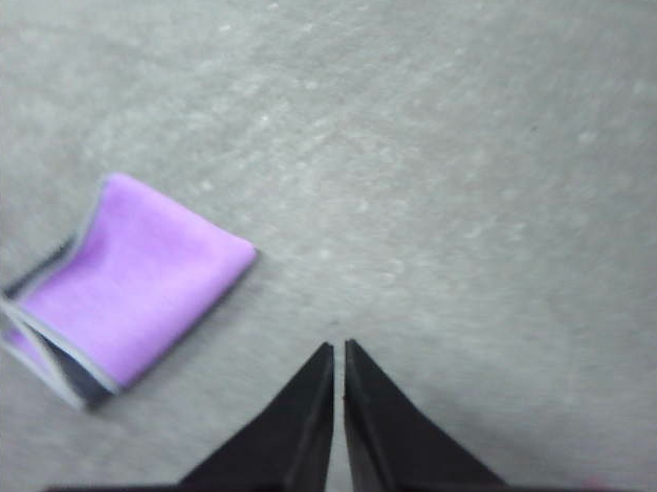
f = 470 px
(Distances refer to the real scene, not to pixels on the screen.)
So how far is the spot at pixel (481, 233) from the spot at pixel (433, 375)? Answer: Around 11.3cm.
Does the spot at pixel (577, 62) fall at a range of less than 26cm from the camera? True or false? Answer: false
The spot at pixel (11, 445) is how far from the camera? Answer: The depth is 26.2cm.
